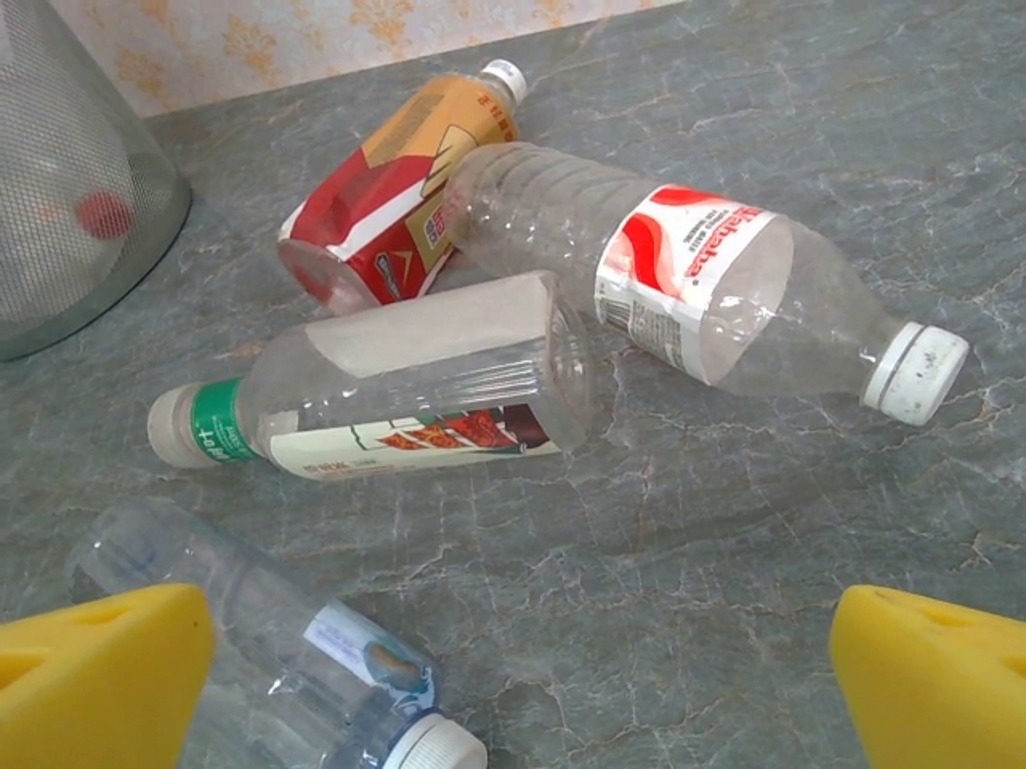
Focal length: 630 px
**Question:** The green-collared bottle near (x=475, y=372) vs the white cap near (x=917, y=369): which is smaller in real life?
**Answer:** The white cap

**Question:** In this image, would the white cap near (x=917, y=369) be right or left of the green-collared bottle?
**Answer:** Right

